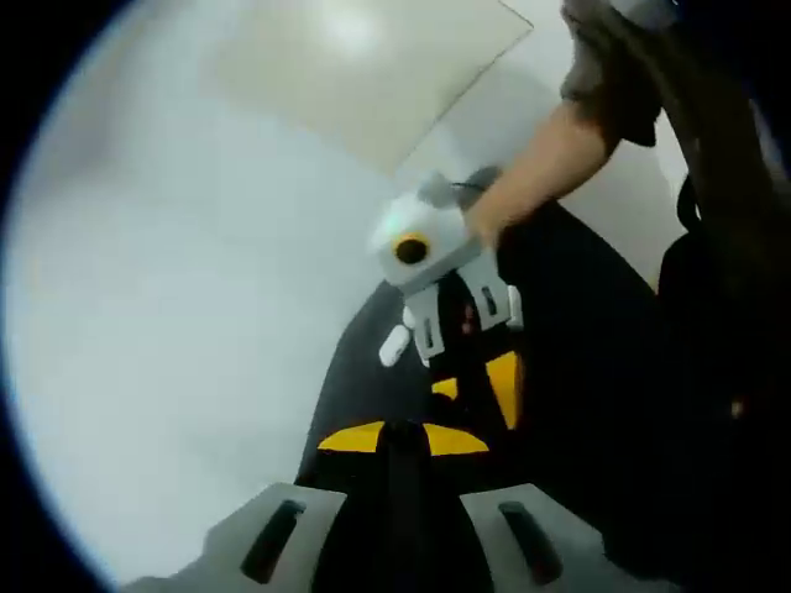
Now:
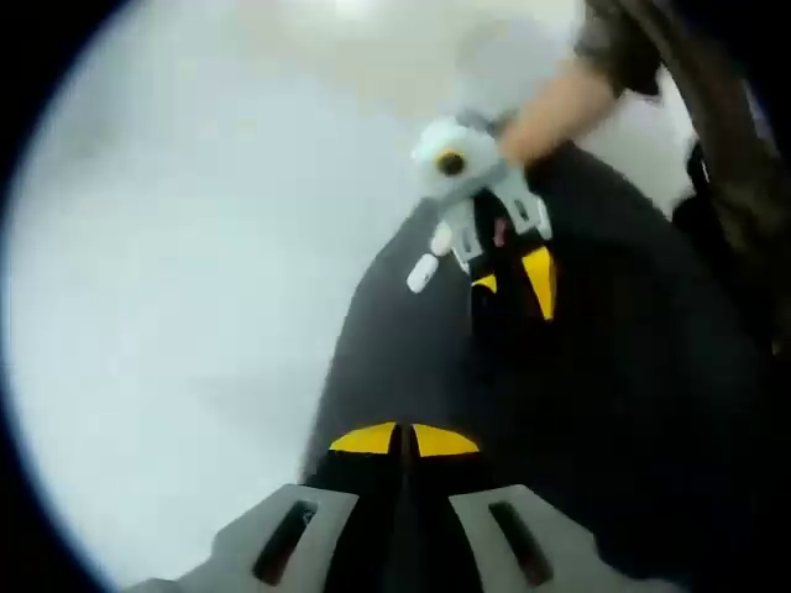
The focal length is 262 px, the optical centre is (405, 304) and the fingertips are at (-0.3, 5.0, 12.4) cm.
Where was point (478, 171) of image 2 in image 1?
[442, 256]
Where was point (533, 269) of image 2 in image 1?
[496, 379]
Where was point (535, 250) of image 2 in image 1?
[501, 354]
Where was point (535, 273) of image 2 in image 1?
[499, 383]
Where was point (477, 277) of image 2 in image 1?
[437, 380]
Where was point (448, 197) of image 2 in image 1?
[409, 285]
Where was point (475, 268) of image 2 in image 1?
[435, 369]
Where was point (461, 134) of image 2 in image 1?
[425, 214]
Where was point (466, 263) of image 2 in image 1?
[427, 361]
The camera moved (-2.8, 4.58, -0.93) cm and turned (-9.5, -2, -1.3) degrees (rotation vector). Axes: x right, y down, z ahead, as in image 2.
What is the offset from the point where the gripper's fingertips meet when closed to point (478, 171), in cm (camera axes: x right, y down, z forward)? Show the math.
Match in image 1: (442, 256)
Lens distortion: too large to triangulate
Depth by eye ≈ 19.7 cm
Right of the camera ≈ 6.3 cm
Down from the camera ≈ -11.4 cm
Offset = (right, down, depth) − fingertips = (6.3, -11.4, 19.7) − (-0.3, 5.0, 12.4) = (6.6, -16.4, 7.3) cm
Is that point where the fingertips would close? no
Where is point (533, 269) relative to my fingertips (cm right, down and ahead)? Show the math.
Match in image 1: (496, 379)
Lens distortion: too large to triangulate
Depth by eye ≈ 17.6 cm
Right of the camera ≈ 9.4 cm
Down from the camera ≈ -2.5 cm
Offset = (right, down, depth) − fingertips = (9.4, -2.5, 17.6) − (-0.3, 5.0, 12.4) = (9.7, -7.5, 5.2) cm
Is that point where the fingertips would close? no
